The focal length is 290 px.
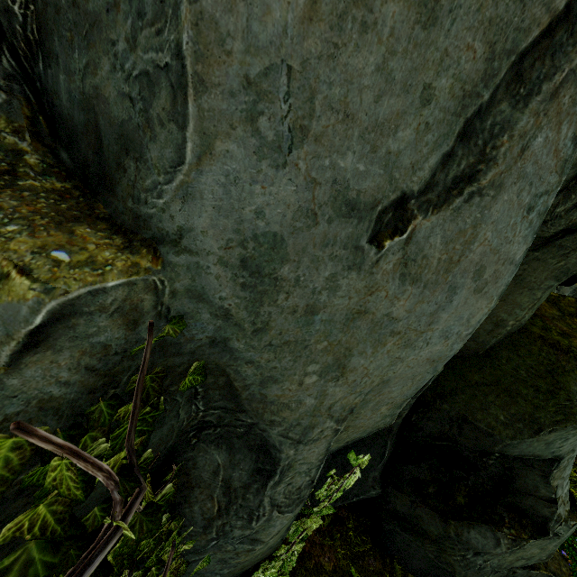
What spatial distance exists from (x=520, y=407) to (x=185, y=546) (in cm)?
351

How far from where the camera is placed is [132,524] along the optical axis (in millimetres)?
1230

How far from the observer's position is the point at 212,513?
243 centimetres

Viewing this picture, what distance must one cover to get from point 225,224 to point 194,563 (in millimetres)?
3336

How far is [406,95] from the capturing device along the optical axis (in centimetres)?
122

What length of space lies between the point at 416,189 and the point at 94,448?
1.84 meters

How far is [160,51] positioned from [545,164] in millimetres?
1983

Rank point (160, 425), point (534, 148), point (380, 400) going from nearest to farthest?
point (534, 148), point (160, 425), point (380, 400)

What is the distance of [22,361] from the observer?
3.19 feet

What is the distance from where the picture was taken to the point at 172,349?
4.82 ft

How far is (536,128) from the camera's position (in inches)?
57.1

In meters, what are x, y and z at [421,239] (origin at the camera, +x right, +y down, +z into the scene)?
(0.74, -0.27, 1.61)

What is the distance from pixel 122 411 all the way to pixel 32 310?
559mm

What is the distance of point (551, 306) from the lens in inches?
152

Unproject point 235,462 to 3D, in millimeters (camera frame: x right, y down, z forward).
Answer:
(-436, 1442, 2385)

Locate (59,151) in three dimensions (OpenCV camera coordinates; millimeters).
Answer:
(-1102, -663, 1391)

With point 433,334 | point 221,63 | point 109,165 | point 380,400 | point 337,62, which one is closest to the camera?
point 221,63

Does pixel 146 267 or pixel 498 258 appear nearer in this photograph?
pixel 146 267

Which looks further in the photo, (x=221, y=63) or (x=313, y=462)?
(x=313, y=462)

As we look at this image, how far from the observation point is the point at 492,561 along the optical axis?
401 centimetres

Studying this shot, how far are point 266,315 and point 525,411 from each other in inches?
132

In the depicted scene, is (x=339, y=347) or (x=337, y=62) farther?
(x=339, y=347)

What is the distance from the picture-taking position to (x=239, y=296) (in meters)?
1.39
